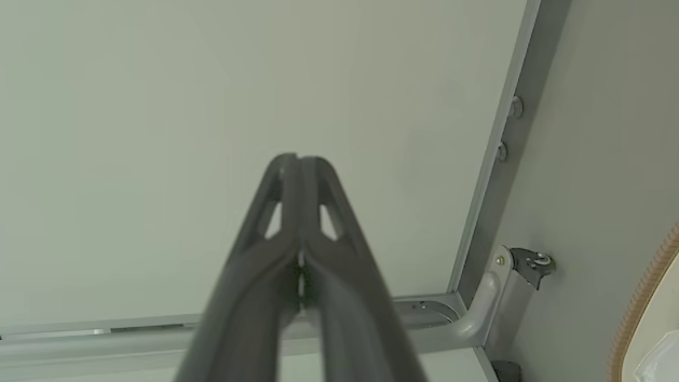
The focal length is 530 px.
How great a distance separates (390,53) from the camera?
0.79 m

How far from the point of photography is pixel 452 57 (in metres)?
0.81

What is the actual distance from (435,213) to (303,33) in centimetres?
43.3

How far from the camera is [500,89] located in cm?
86.1

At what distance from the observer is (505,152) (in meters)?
0.97

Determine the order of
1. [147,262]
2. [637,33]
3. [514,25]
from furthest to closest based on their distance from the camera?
[147,262]
[514,25]
[637,33]

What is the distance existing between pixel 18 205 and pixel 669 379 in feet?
2.90

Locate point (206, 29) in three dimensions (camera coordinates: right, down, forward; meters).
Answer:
(-0.185, -0.227, 0.713)

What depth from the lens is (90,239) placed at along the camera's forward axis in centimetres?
87.5

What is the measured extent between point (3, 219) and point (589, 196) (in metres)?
0.92

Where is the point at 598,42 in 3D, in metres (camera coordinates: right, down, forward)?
(0.363, -0.210, 0.769)

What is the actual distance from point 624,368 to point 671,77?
34.7 centimetres

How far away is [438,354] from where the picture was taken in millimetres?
1008

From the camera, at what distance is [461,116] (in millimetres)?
879

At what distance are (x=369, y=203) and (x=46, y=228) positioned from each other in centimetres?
55.7

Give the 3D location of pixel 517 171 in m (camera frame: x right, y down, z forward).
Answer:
(0.323, -0.039, 1.000)

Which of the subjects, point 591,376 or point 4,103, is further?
point 591,376

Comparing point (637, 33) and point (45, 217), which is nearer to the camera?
point (637, 33)

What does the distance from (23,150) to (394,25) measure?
0.58 metres

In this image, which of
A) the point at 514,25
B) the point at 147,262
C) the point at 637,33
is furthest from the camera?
the point at 147,262

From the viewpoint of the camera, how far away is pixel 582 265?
2.763 ft

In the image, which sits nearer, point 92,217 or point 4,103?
point 4,103

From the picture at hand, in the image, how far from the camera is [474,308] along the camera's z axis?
3.278 feet
